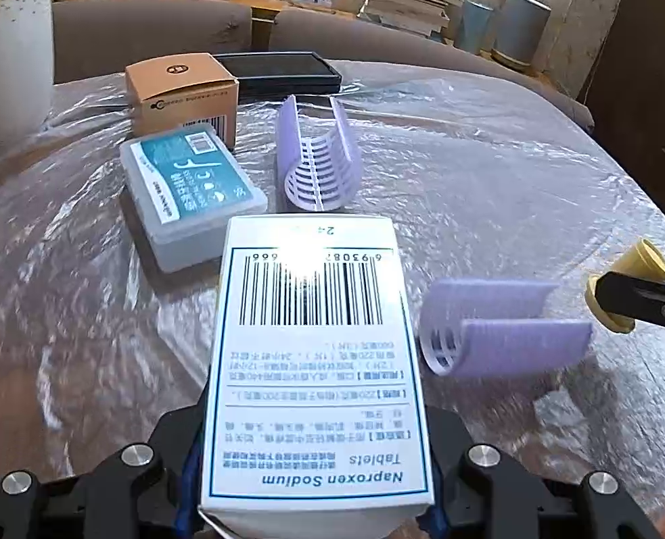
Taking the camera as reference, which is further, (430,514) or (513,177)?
(513,177)

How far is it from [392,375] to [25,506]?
79 mm

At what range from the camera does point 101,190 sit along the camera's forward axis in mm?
202

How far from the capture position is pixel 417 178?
258 millimetres

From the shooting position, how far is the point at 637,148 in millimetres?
872

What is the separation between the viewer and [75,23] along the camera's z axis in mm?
940

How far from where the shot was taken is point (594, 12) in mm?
949

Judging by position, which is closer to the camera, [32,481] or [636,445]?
[32,481]

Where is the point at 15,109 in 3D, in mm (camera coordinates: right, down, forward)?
(-205, -108, 200)

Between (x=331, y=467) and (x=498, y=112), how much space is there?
1.282ft

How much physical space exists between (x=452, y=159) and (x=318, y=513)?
10.39 inches

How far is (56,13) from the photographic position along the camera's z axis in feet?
3.042

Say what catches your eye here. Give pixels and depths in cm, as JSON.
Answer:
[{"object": "teal floss box", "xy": [191, 190], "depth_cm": 17.7}, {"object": "orange carton", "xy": [184, 98], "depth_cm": 20.1}, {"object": "dark phone", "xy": [279, 71], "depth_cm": 29.5}]

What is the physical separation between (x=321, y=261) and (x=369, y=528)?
6.5cm

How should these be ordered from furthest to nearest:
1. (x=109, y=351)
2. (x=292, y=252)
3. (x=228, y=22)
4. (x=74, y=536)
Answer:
1. (x=228, y=22)
2. (x=109, y=351)
3. (x=292, y=252)
4. (x=74, y=536)

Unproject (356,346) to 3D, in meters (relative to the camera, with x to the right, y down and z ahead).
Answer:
(0.005, 0.017, 0.089)

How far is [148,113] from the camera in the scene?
19.4cm

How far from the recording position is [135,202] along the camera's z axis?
7.20 inches
